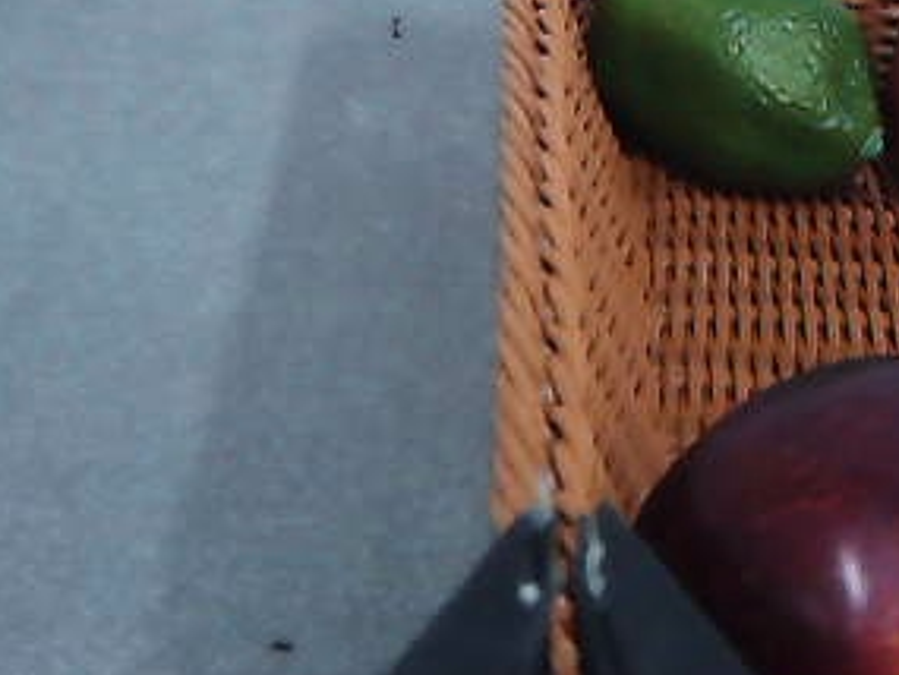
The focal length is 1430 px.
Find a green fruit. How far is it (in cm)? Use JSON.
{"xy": [733, 67], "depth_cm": 34.7}
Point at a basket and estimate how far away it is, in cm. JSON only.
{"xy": [654, 298], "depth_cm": 33.2}
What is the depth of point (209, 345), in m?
0.326
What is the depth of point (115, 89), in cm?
41.9
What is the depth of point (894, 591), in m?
0.195
